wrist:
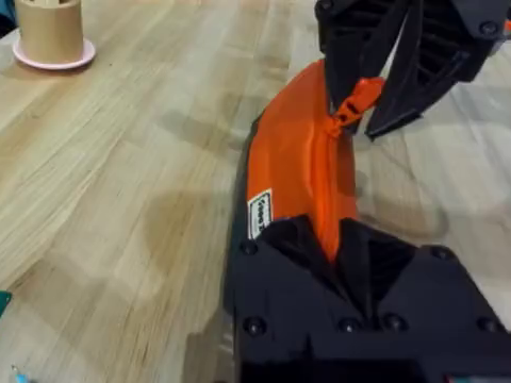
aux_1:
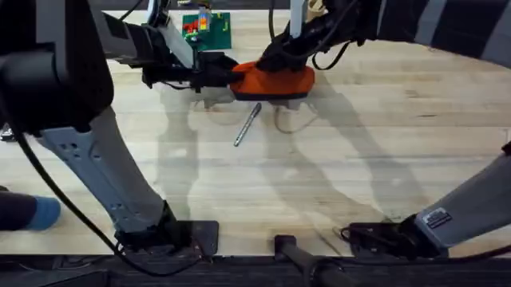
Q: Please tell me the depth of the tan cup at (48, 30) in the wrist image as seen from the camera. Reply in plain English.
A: The depth is 35.0 cm.
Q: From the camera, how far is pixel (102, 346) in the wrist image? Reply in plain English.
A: The depth is 20.6 cm.
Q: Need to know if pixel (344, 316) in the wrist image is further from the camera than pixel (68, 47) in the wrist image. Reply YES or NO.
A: NO
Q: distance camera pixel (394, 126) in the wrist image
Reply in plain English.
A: Its depth is about 20.3 cm.
